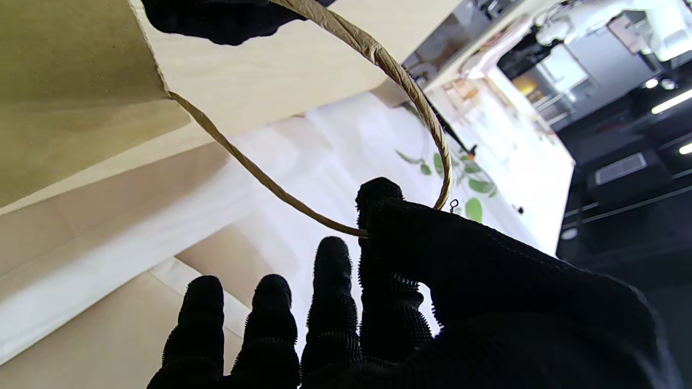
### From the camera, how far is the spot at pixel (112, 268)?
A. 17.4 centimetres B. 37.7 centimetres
B

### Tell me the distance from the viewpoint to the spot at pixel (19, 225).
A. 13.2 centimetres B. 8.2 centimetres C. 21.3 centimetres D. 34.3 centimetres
D

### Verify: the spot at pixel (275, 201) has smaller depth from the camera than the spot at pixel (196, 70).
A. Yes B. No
B

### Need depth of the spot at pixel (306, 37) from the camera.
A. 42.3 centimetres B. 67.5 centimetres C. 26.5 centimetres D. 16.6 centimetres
A

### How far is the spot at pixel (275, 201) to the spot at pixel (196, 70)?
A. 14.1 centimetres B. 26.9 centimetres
B

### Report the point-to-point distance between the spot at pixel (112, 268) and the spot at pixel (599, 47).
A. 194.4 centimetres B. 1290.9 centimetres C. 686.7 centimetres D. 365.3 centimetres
D

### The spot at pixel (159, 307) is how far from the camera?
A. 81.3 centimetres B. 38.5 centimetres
B

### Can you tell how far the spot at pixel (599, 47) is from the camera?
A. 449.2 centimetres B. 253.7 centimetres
B

